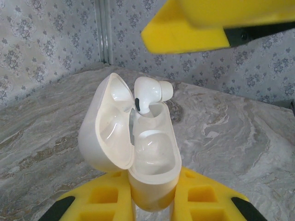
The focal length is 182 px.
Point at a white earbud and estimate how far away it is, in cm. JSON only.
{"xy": [149, 95], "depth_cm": 10.0}
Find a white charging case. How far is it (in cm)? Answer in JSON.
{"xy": [152, 156], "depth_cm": 7.6}
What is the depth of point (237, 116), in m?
0.488
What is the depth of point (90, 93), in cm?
54.1
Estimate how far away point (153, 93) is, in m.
0.100
